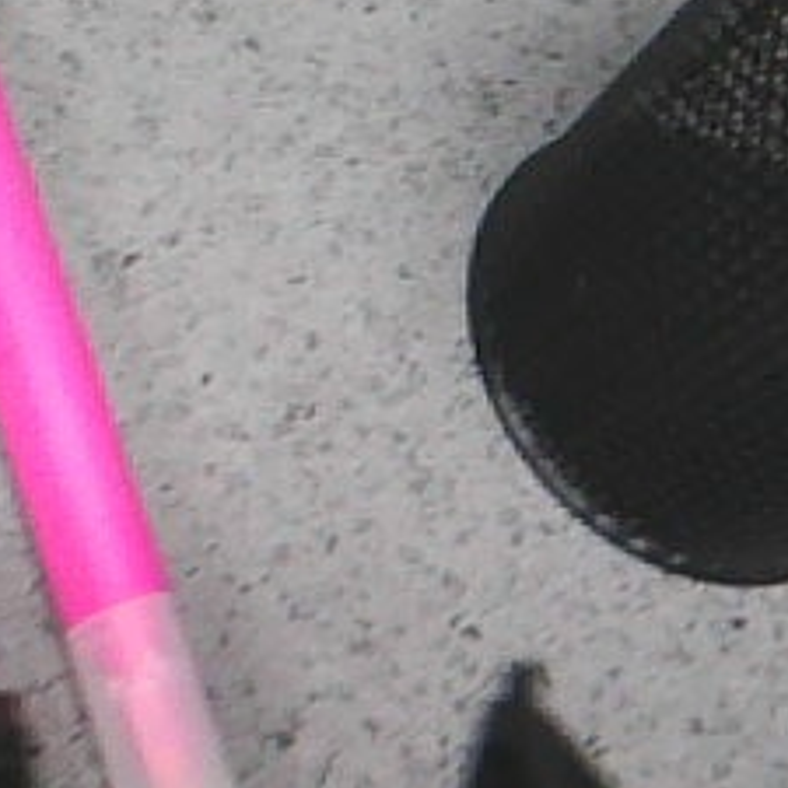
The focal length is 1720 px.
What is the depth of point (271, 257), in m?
0.268
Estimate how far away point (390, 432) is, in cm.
26.3
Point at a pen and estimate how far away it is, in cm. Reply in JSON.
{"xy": [36, 415], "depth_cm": 23.1}
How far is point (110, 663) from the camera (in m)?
0.223
